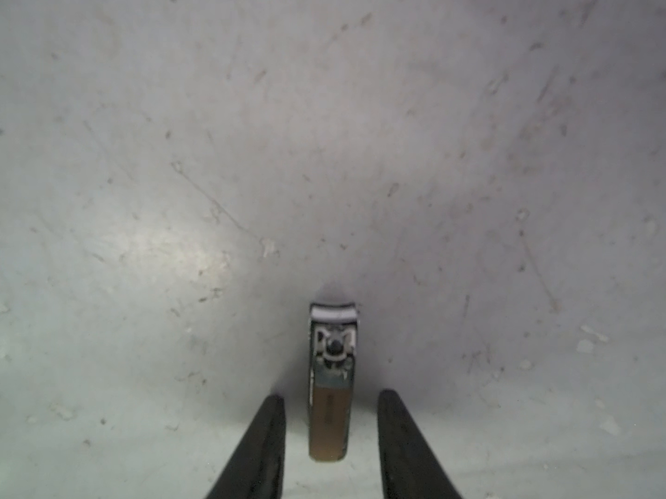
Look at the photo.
Q1. Which of the two, pixel (632,285) or pixel (151,126), is further from the camera? Answer in a sentence.
A1. Of pixel (632,285) and pixel (151,126), the camera is farther from pixel (632,285).

Q2. How far from the camera would you say pixel (233,264) is? Answer in a sentence.
A2. In this image, the depth of pixel (233,264) is roughly 3.2 inches.

Q3. What's the depth to pixel (232,132)? Answer in a sentence.
A3. From the viewpoint of this photo, pixel (232,132) is 2.8 inches away.

Q4. From the camera, how far is pixel (52,77)? Answer in a sentence.
A4. The photo places pixel (52,77) at a depth of 2.5 inches.

Q5. Camera distance of pixel (259,495)? Answer in a sentence.
A5. The camera depth at pixel (259,495) is 2.7 inches.

Q6. Along the viewing direction, how far away is pixel (393,271)? Answer in a sentence.
A6. The distance from the camera to pixel (393,271) comes out to 3.4 inches.

Q7. How far is pixel (393,271) away from pixel (232,132)? Answer in a sentence.
A7. Going straight from pixel (393,271) to pixel (232,132) covers 2.1 inches.

